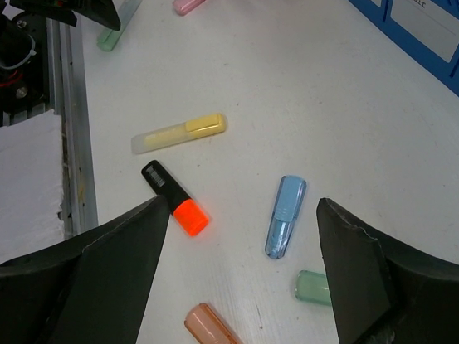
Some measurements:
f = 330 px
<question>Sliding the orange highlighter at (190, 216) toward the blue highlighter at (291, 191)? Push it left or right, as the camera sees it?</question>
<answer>right</answer>
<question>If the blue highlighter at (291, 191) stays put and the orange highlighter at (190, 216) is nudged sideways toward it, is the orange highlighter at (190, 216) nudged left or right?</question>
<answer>right</answer>
